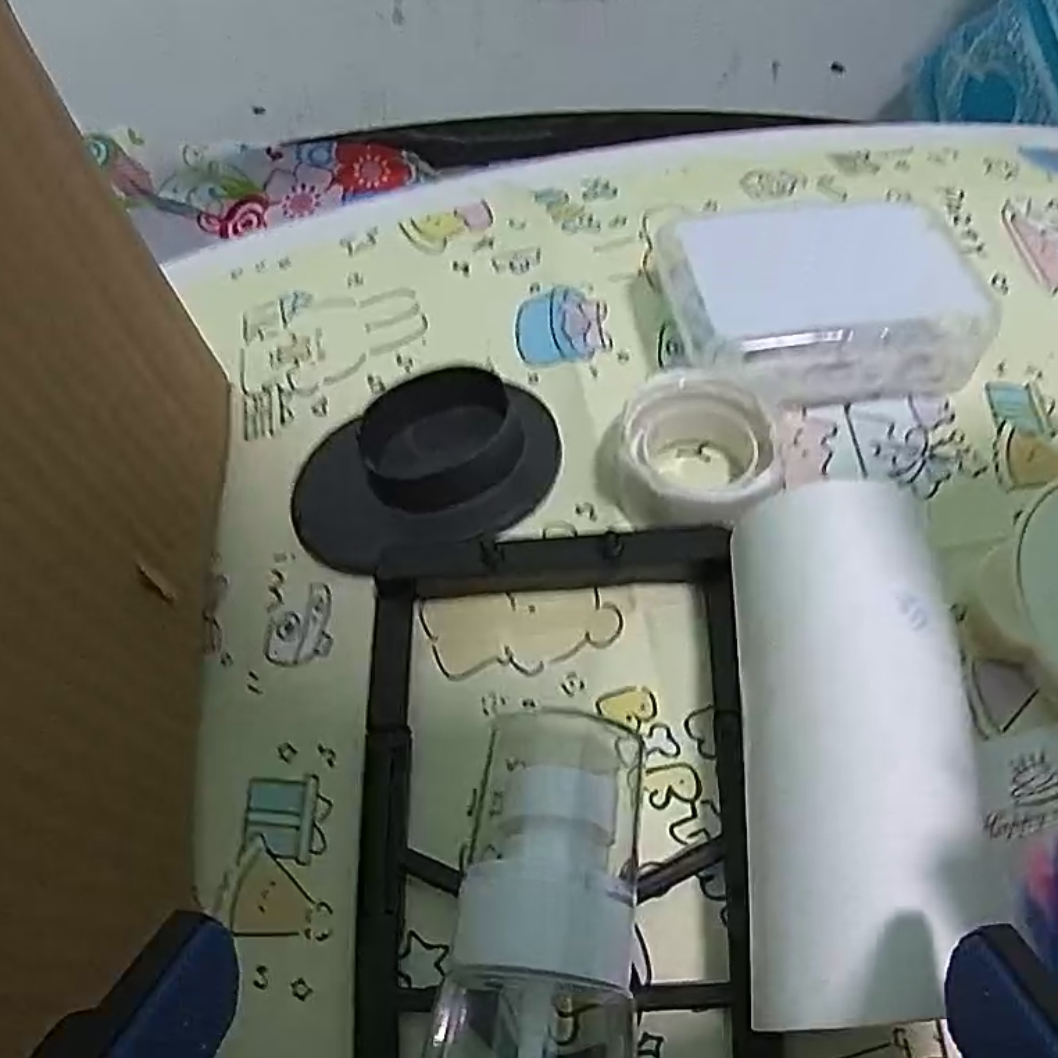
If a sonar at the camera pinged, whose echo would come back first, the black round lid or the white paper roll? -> The white paper roll
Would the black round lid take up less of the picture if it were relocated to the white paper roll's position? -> No
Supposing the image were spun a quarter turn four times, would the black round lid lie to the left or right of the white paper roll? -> Left
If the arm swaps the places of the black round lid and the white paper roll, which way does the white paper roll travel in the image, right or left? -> Left
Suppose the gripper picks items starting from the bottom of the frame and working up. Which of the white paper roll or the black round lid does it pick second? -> The black round lid
